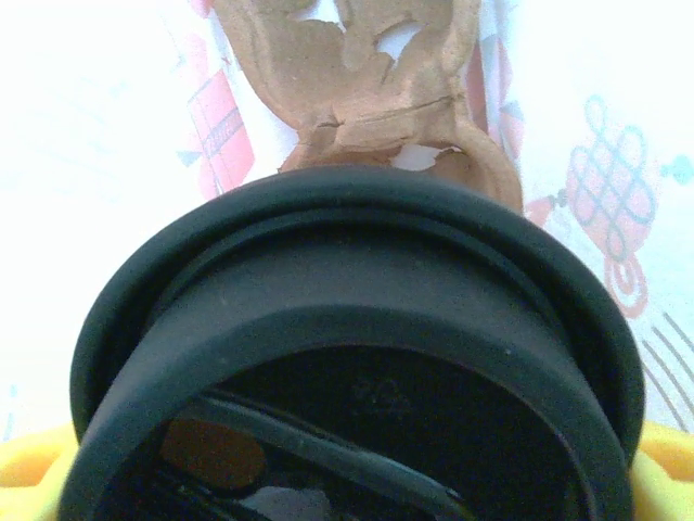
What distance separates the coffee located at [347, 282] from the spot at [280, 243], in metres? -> About 0.018 metres
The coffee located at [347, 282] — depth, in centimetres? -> About 6.0 centimetres
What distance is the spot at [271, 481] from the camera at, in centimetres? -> About 8.0 centimetres
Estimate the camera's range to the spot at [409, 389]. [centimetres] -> About 7.2 centimetres
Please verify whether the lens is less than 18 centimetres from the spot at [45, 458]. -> Yes
